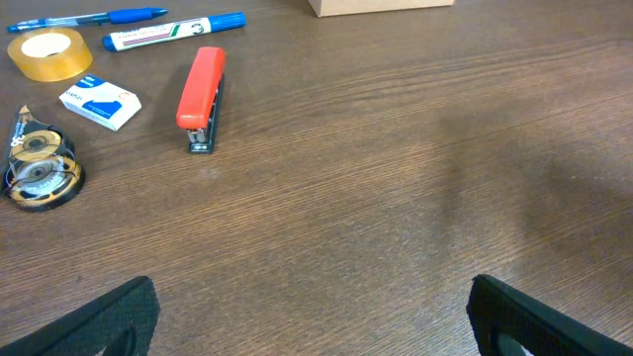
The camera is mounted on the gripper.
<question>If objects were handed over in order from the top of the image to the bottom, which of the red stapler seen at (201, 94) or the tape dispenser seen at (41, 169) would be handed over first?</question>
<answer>The red stapler</answer>
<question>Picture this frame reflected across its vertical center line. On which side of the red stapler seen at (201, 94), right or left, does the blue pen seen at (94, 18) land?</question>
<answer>Right</answer>
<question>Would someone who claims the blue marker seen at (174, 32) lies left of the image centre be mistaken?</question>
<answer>No</answer>
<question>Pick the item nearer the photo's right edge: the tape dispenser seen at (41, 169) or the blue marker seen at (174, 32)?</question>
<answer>The blue marker</answer>
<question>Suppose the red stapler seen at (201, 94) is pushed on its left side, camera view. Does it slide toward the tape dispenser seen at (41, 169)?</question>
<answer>No</answer>
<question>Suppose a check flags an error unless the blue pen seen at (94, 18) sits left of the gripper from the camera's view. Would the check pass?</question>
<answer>Yes</answer>
